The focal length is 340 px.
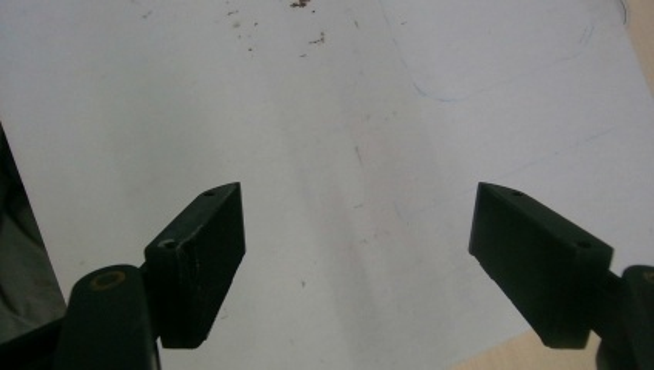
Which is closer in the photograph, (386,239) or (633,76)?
(386,239)

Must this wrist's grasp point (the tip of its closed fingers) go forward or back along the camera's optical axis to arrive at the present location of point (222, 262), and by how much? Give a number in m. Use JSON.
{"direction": "back", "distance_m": 0.028}

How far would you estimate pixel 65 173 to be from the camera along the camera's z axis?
241mm

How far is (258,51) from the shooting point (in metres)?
0.260

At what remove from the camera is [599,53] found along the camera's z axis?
287mm

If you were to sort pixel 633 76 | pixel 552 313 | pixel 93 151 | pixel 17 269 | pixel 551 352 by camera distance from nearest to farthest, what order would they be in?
pixel 552 313 < pixel 93 151 < pixel 551 352 < pixel 633 76 < pixel 17 269

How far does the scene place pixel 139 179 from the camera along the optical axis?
0.246m

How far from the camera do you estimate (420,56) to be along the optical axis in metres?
0.272

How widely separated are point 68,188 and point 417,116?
0.267 meters

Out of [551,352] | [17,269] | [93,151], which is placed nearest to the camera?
[93,151]

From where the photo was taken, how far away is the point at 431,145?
0.267 meters

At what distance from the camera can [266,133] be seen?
0.256 metres

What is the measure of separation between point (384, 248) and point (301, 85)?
142mm

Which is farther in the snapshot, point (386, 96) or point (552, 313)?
point (386, 96)

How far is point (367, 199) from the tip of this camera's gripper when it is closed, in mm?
149

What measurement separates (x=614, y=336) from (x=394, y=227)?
197mm

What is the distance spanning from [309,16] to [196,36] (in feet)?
0.291

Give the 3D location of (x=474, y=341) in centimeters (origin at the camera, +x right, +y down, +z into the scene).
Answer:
(11.5, 12.2, 26.0)

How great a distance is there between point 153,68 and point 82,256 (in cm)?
14.7

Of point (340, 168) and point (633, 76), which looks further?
point (633, 76)

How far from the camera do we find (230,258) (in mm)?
90

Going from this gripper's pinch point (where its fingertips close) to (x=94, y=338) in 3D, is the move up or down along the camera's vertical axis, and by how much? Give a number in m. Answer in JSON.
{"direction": "down", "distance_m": 0.017}

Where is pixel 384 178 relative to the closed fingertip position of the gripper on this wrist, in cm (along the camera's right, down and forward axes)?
(3.7, -1.2, 15.0)

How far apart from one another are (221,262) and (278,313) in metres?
0.181

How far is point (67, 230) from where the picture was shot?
239 millimetres

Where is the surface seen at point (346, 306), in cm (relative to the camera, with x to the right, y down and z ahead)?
(1.5, 9.2, 25.3)

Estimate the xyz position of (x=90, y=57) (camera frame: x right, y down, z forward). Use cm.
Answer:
(-17.6, -9.5, 24.8)
